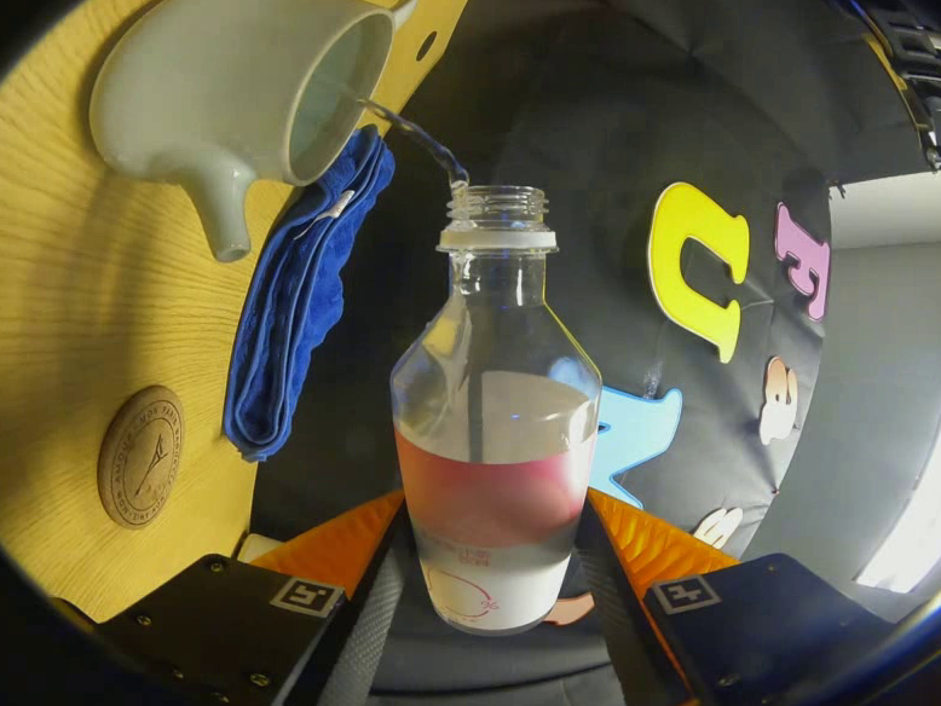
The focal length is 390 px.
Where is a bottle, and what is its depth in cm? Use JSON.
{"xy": [494, 383], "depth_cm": 9.0}
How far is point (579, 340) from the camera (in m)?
0.561
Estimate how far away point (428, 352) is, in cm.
9.9
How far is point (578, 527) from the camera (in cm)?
11.7
